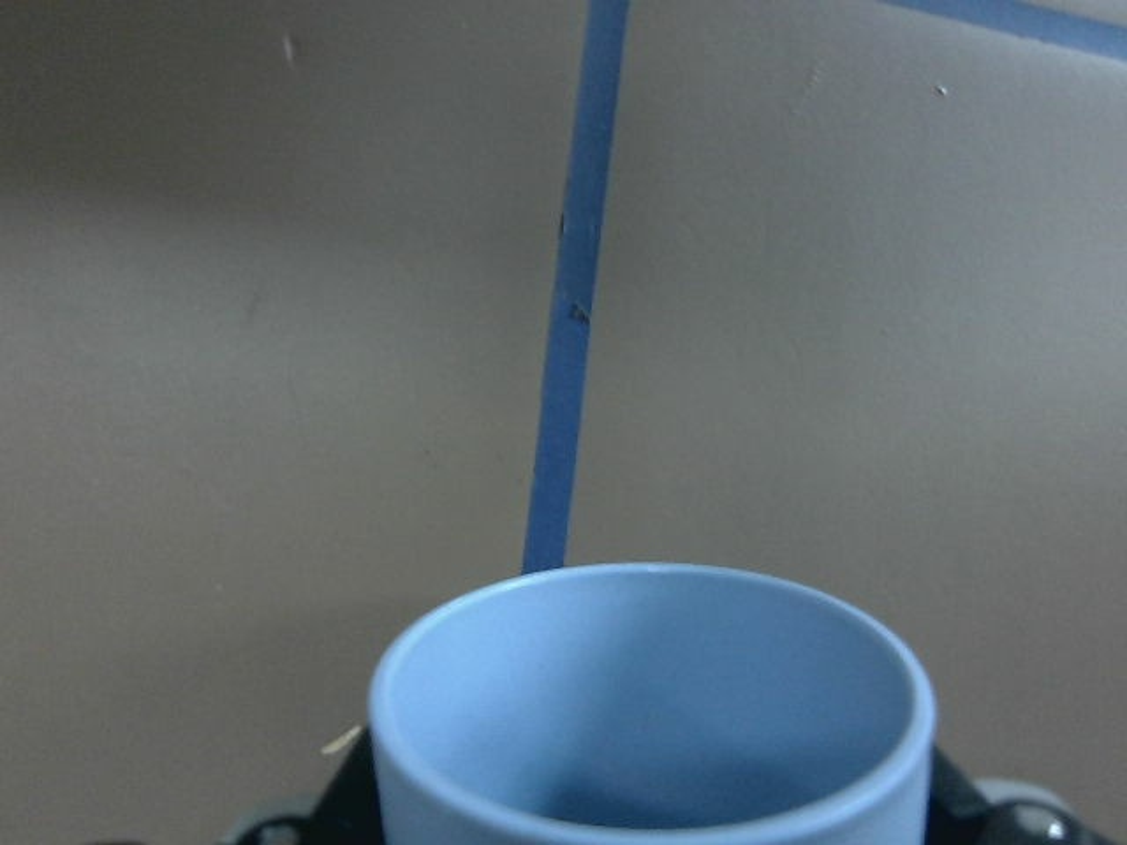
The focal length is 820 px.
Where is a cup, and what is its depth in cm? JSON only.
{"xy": [608, 703], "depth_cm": 14.3}
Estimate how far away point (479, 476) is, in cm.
19.3
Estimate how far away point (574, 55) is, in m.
0.202
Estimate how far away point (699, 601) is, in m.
0.145
